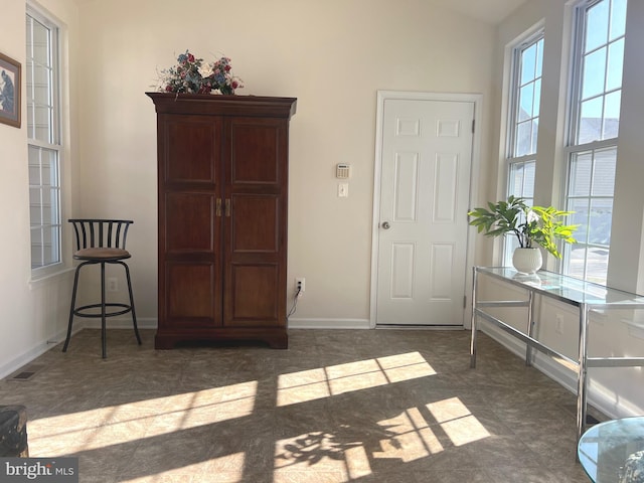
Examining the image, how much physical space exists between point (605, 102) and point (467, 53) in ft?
5.57

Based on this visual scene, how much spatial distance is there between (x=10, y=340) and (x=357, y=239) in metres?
2.79

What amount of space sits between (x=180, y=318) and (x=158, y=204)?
898 mm

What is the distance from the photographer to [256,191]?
148 inches

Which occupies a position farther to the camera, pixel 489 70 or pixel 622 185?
pixel 489 70

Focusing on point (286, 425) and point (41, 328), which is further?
point (41, 328)

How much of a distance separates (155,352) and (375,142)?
2572 millimetres

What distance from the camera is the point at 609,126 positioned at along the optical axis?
2959mm

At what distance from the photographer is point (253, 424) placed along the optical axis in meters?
2.56

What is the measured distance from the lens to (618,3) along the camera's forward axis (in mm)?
2926

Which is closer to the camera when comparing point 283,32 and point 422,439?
point 422,439

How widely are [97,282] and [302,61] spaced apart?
2.68 m

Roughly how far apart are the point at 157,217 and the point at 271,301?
1194 mm

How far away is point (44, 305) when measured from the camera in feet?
12.1

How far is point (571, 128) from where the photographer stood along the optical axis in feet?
11.0

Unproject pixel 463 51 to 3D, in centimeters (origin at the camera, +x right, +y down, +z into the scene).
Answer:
(128, -172, 441)

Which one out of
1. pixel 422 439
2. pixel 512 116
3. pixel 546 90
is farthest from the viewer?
pixel 512 116

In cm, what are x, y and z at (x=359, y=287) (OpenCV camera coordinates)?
(35, 43, 453)

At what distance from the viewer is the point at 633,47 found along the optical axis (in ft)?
8.80

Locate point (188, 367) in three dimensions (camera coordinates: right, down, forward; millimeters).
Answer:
(-933, 884, 3408)

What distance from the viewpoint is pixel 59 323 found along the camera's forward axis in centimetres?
394

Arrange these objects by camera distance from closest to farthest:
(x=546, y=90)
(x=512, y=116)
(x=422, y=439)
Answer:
(x=422, y=439) < (x=546, y=90) < (x=512, y=116)

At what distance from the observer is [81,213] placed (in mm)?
4293
